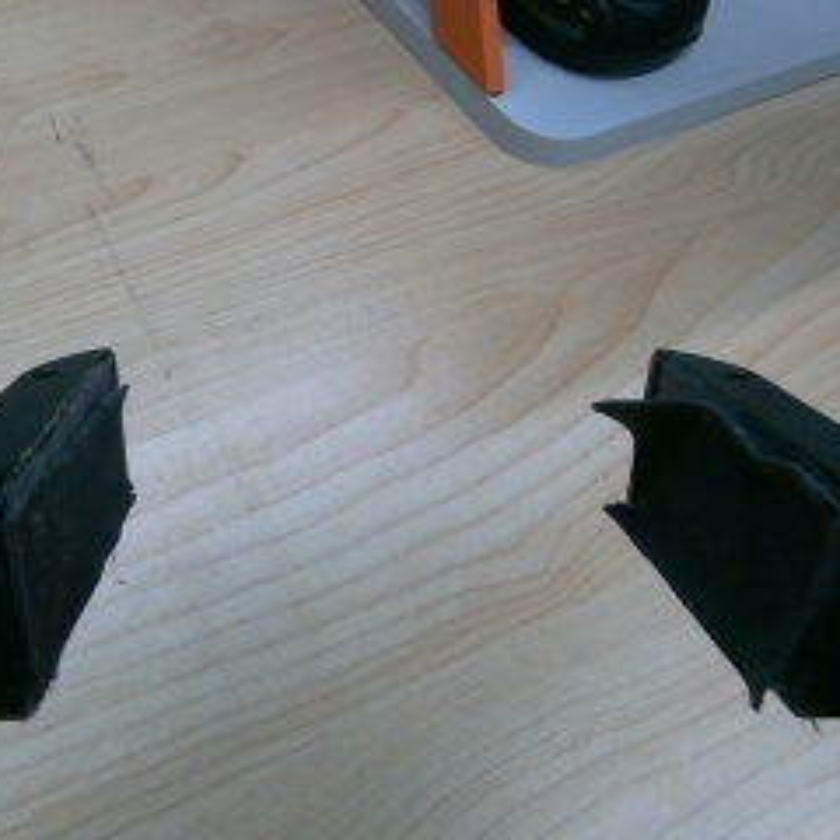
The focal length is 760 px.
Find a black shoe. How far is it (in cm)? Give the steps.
Pixel: (582, 40)
Edges: (516, 38), (698, 38)
Size in the image = 698 - 516 = 182 px
True size ~ 6.9 cm
Distance = focal length * true size / size in the image = 760 * 6.9 / 182 = 28.8 cm
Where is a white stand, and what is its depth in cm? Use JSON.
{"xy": [561, 117], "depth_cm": 27.0}
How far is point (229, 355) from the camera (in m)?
0.218
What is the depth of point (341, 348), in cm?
22.2
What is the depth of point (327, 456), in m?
0.202
